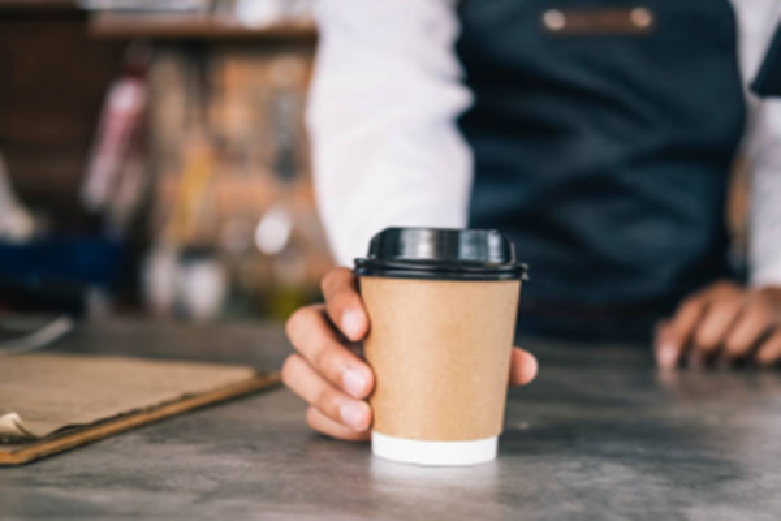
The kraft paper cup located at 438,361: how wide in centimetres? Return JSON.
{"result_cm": 7.1}
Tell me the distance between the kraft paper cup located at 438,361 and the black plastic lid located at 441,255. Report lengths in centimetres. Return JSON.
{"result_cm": 5.3}
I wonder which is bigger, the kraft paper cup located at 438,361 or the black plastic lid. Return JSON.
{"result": "kraft paper cup"}
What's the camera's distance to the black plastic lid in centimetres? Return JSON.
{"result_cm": 63.7}
